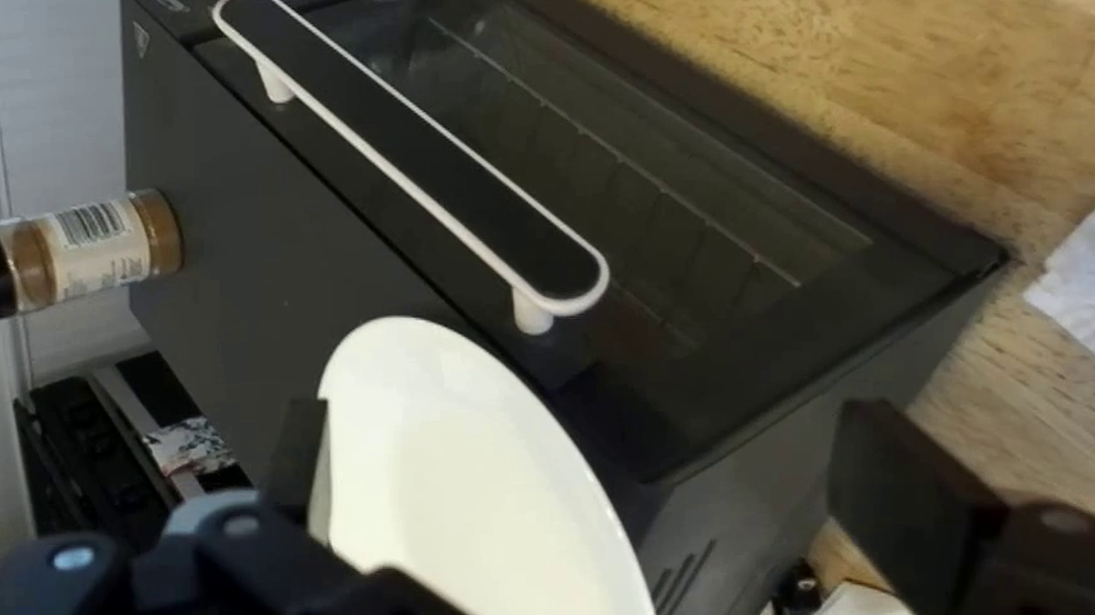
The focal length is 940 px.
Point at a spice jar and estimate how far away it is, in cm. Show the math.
Location: (64, 257)
Edge pixels: (54, 213), (72, 299)
Span in pixels = √((72 − 54)² + (299 − 213)²) = 88 px
True span ≈ 4.0 cm
Distance = focal length × true span / span in pixels = 940 × 4.0 / 88 = 42.7 cm
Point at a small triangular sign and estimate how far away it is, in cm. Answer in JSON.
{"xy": [141, 38], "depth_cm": 43.1}
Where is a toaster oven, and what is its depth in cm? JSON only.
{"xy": [263, 245], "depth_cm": 38.3}
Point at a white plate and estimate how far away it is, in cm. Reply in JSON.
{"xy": [467, 476], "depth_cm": 29.4}
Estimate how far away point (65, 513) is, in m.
1.776
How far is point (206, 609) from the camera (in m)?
0.112
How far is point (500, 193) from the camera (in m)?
0.269
